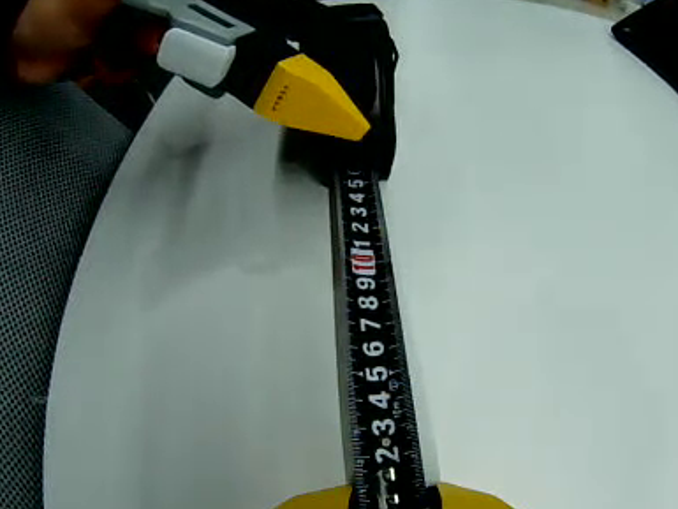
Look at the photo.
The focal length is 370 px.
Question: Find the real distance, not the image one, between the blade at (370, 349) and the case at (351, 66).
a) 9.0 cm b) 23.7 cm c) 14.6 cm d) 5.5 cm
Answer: c) 14.6 cm

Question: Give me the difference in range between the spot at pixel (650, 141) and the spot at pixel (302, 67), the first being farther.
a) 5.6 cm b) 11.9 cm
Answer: a) 5.6 cm

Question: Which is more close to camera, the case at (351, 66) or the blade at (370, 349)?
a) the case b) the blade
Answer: b) the blade

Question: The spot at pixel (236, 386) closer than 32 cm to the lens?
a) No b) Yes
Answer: b) Yes

